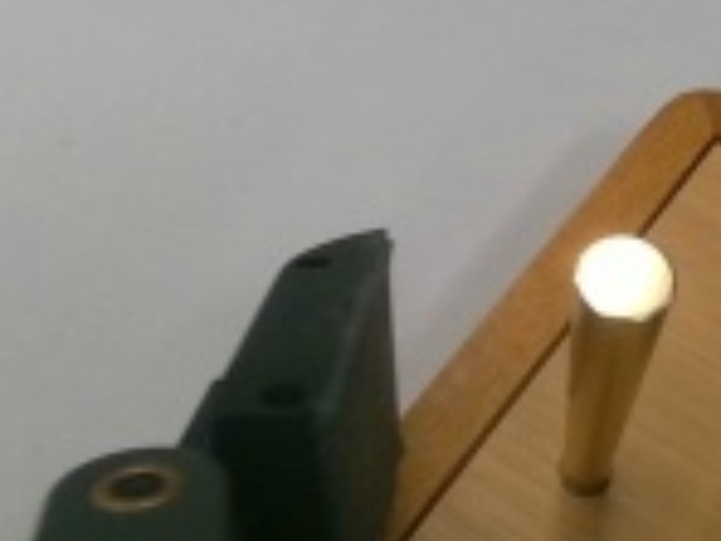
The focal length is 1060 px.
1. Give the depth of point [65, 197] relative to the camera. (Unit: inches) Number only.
6.5
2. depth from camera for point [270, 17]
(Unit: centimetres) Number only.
18.7
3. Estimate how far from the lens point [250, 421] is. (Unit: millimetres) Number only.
79
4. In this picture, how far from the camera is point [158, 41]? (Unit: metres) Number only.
0.184
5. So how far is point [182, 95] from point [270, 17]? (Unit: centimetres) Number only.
2.2
